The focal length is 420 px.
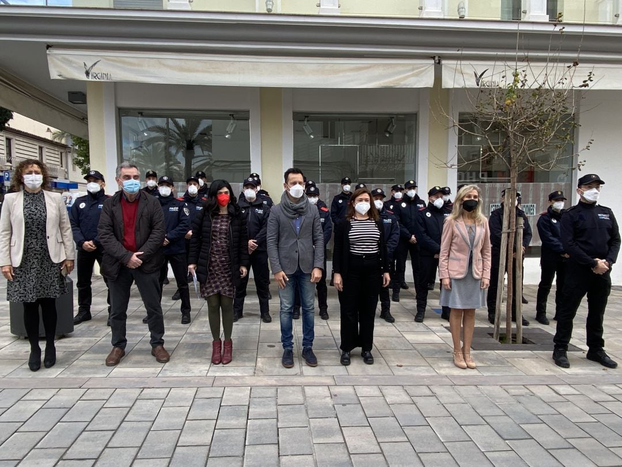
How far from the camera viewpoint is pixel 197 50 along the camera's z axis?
7.61 meters

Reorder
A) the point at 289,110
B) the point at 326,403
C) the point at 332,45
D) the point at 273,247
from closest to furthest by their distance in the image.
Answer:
the point at 326,403, the point at 273,247, the point at 332,45, the point at 289,110

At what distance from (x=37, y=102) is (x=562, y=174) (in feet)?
42.0

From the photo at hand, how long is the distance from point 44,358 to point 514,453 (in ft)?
14.8

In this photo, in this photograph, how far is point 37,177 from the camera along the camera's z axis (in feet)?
13.9

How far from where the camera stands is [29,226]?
4246 mm

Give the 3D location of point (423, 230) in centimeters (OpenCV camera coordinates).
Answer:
(174, -5, 648)

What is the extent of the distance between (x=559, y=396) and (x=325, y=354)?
7.73 ft

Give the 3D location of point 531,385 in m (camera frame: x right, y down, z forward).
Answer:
(2.18, 1.50, 4.13)

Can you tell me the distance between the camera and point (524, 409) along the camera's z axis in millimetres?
3637

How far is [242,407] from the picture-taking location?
3.58 meters

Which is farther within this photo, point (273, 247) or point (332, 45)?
point (332, 45)

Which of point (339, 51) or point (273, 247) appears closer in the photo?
point (273, 247)

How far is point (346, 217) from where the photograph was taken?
4539 millimetres

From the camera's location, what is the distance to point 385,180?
942cm

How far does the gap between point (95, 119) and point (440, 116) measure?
7337 millimetres

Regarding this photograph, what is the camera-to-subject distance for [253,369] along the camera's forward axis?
4402mm

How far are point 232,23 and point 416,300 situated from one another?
589 centimetres

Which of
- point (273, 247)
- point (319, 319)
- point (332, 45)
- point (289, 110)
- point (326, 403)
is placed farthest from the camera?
point (289, 110)

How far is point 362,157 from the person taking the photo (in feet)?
30.7

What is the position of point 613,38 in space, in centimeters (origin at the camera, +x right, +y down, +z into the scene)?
(573, -370, 792)

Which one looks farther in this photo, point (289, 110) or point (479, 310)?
point (289, 110)

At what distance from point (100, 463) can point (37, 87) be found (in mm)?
10192
